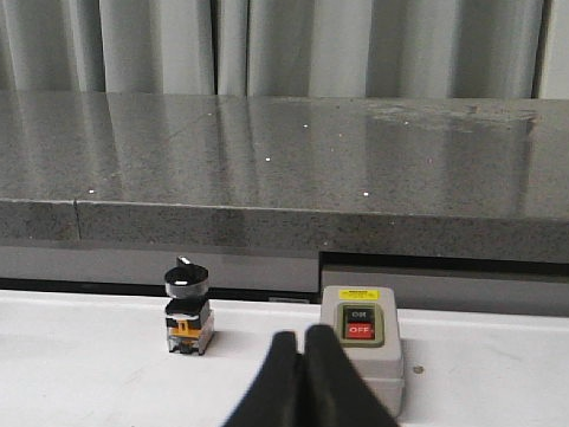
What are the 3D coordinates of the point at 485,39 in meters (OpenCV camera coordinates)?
(0.360, -0.311, 1.042)

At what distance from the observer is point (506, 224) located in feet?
1.60

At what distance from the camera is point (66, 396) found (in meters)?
0.42

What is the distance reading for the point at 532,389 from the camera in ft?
1.39

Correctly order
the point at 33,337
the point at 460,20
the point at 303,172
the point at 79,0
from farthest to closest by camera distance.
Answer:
the point at 79,0, the point at 460,20, the point at 303,172, the point at 33,337

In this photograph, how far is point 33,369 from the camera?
0.46 metres

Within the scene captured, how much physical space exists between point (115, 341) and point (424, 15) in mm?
829

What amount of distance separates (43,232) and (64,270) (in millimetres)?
48

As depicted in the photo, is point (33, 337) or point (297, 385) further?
point (33, 337)

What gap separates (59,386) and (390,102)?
2.512 ft

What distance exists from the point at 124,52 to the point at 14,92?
0.715ft

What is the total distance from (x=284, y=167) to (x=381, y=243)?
0.583ft

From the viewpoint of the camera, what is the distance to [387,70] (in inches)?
43.31

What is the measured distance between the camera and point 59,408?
41.2cm

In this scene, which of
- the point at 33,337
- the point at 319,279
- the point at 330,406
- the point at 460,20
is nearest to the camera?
the point at 330,406

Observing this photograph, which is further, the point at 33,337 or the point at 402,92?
the point at 402,92

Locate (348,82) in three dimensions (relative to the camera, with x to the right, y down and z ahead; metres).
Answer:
(0.120, -0.246, 1.090)

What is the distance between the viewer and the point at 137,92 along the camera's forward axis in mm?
1119

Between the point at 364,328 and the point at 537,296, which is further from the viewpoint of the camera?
the point at 537,296

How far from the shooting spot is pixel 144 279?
0.57 m

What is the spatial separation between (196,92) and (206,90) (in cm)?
1.8

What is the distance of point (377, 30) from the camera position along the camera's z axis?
105.0 cm

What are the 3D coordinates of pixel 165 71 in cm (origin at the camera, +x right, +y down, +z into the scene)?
(-22.6, -26.9, 111.3)
